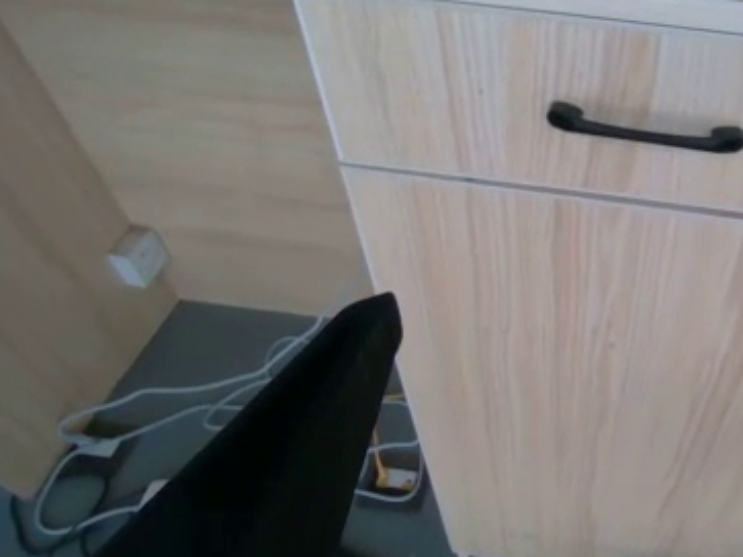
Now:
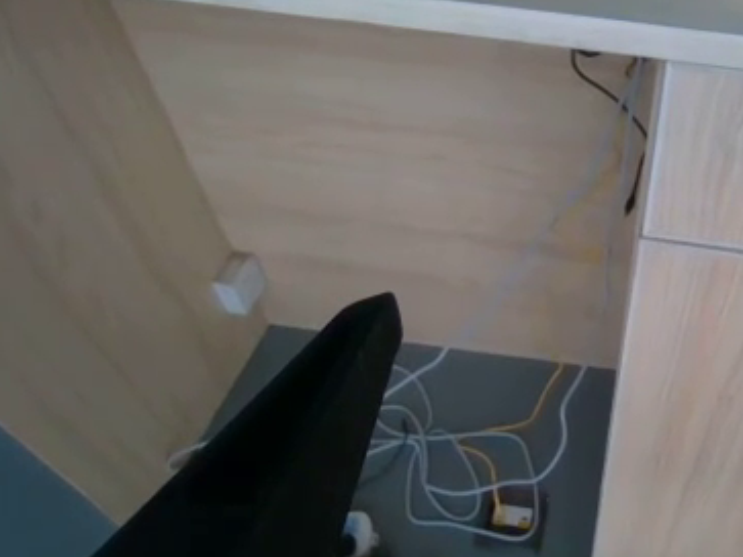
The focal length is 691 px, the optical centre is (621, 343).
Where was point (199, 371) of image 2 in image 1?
[96, 340]
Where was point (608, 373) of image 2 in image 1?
hidden
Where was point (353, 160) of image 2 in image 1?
[226, 132]
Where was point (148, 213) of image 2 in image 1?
[26, 183]
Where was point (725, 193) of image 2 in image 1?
[393, 115]
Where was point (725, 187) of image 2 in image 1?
[390, 109]
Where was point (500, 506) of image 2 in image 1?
[383, 469]
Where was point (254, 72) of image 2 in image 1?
[118, 44]
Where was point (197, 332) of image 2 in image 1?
[92, 302]
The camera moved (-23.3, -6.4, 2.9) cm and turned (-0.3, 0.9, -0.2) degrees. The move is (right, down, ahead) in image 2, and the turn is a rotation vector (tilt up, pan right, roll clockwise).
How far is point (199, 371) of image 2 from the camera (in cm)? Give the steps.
Match in image 1: (96, 340)
Lens distortion: small
Corrected for the turn = (96, 340) rotated by (0.3, -0.9, 0.2) degrees = (79, 334)
Disparity in x = 79 − 199 = -120 px
Pixels from centre = 79 − 621 = -542 px
Depth = (focal length × move right − pixels from centre × move ahead) ÷ disparity = (691 × (-23.3) − (-542) × 2.9) ÷ (-120) = (-16100.3 − (-1571.8)) ÷ (-120) = -14528.5 ÷ (-120) = 121.1 cm
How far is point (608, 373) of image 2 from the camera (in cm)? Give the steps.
Match in image 1: hidden, so can't triangulate
Estimated depth ≈ 134.5 cm
